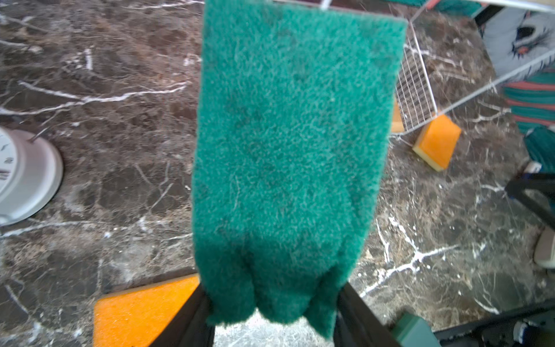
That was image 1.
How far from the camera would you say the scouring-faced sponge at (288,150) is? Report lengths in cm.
6.4 centimeters.
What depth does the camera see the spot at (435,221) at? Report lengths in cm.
38.8 centimeters.
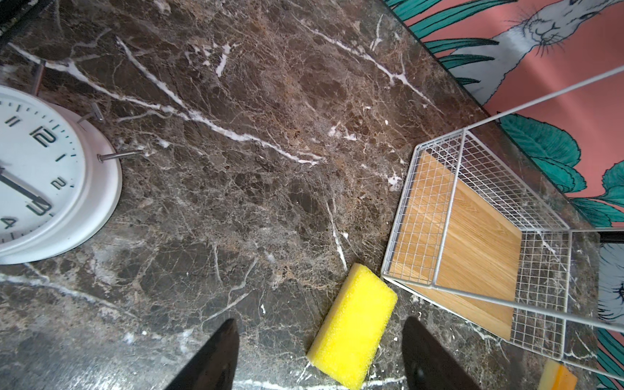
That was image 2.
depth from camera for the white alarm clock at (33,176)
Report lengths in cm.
16.9 centimeters.
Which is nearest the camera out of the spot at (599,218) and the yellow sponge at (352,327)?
The yellow sponge at (352,327).
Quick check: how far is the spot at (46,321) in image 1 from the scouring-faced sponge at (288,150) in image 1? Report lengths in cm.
36.6 centimeters.
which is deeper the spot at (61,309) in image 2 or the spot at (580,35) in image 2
The spot at (580,35) in image 2.
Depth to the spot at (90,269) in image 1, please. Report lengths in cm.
25.3 centimeters.
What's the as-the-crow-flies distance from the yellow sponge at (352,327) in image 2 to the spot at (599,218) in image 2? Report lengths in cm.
85.3 centimeters.
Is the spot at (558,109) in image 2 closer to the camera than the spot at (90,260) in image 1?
No.
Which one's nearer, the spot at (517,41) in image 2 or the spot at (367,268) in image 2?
The spot at (367,268) in image 2.
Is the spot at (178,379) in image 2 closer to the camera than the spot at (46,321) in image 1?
Yes.
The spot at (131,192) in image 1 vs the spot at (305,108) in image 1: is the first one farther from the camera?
Yes.
